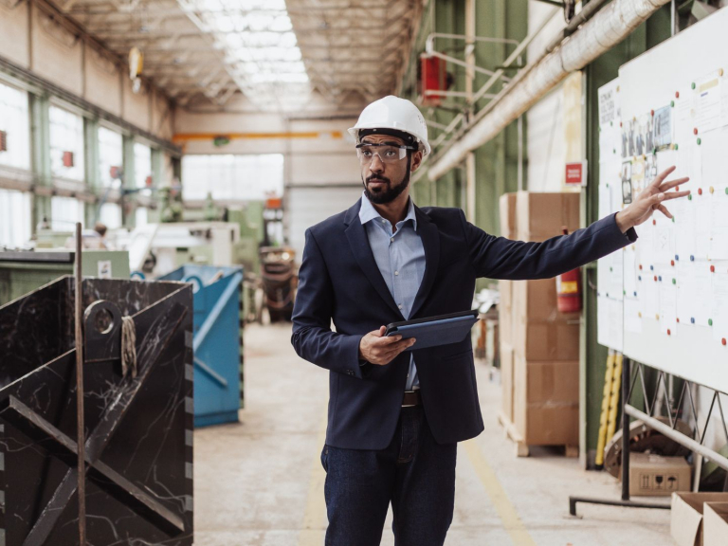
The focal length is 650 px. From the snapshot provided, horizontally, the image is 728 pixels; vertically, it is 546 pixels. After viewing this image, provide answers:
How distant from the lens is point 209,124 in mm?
23500

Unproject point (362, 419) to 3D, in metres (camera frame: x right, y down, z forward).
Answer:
(0.00, 0.43, 1.92)

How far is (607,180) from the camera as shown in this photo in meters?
4.06

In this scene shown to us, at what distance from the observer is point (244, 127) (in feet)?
76.9

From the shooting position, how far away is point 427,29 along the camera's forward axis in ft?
37.1

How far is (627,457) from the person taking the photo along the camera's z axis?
3.84 metres

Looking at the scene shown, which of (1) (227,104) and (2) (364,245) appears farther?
(1) (227,104)

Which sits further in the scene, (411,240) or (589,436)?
(589,436)

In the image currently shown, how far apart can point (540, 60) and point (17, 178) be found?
11.3 meters

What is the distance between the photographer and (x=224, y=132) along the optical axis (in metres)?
23.5

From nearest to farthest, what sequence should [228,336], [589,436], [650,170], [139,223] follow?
1. [650,170]
2. [589,436]
3. [228,336]
4. [139,223]

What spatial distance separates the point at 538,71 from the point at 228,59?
13.9 meters

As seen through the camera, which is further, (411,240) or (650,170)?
(650,170)

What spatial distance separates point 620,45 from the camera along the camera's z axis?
14.8 ft

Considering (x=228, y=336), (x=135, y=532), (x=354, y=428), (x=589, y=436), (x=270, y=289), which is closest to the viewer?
(x=354, y=428)

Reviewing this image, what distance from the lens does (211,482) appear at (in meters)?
4.50

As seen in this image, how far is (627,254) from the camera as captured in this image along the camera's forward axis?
12.1 ft

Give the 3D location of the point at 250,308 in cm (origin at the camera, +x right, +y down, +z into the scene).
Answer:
(-245, 77, 1407)

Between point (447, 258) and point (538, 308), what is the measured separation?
3.03 m

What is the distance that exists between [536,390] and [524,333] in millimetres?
435

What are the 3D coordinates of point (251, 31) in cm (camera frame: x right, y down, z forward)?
(-252, -541, 1461)

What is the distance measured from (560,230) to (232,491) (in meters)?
3.00

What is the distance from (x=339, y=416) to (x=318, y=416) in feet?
14.7
